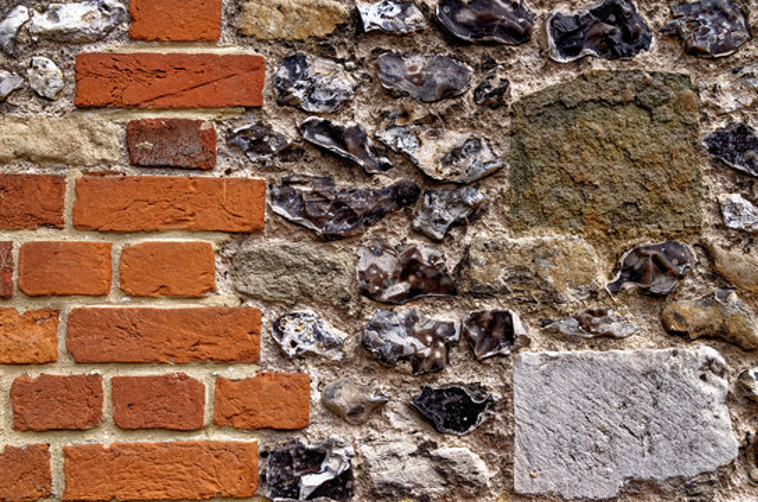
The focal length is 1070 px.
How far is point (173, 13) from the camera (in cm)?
125.9
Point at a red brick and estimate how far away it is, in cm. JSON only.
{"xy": [169, 204], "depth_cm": 123.6}
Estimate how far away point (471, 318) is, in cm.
125.5
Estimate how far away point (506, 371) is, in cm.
125.5
